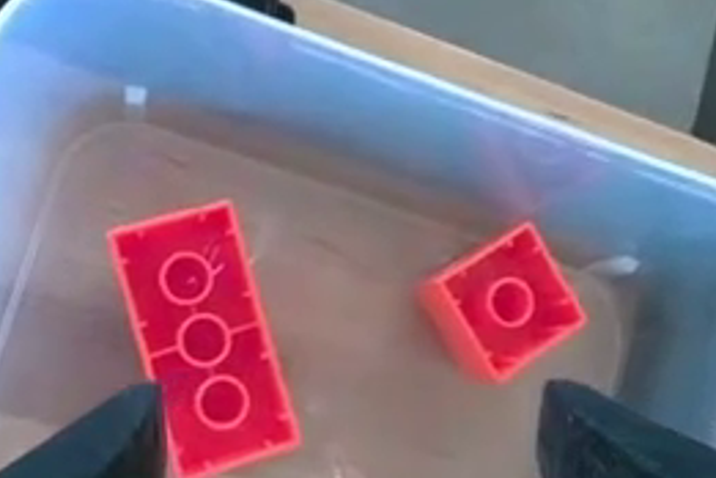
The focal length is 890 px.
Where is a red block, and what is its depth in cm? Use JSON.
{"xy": [201, 333], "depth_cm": 22.4}
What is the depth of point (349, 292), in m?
0.256
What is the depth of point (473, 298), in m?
0.240
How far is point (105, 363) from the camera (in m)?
0.246
